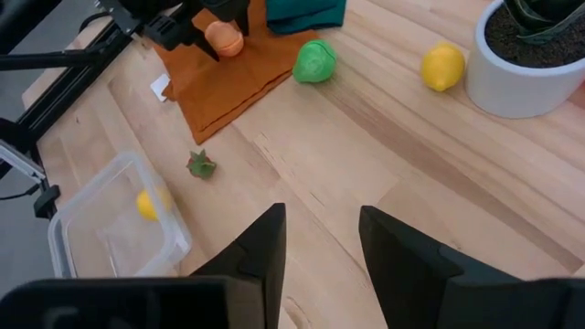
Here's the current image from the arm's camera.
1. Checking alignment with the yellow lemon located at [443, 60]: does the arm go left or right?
Right.
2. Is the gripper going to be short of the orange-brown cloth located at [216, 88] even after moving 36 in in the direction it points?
No.
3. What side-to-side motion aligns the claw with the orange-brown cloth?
Left: 4.9 in.
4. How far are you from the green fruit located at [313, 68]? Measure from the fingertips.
11.5 in.
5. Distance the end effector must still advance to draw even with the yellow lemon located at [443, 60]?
8.9 in.
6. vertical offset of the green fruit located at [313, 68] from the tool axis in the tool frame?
Up: 1.6 in.
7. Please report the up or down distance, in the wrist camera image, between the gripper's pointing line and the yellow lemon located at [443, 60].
Up: 2.1 in.
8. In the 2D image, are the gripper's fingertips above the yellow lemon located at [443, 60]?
No.
